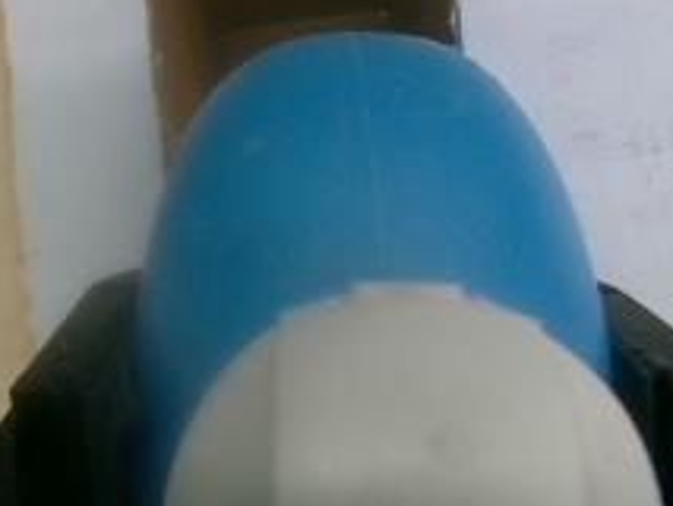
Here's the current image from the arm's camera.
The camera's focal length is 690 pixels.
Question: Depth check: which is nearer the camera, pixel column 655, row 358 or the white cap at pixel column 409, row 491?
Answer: The white cap at pixel column 409, row 491.

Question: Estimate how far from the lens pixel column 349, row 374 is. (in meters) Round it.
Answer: About 0.06 meters.

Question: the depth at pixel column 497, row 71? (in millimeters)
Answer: About 391 millimeters.

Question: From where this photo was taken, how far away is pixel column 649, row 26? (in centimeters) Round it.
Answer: About 39 centimeters.

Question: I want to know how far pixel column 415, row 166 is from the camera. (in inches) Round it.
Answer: About 3 inches.

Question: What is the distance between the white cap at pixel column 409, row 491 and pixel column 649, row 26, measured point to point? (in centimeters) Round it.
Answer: About 40 centimeters.

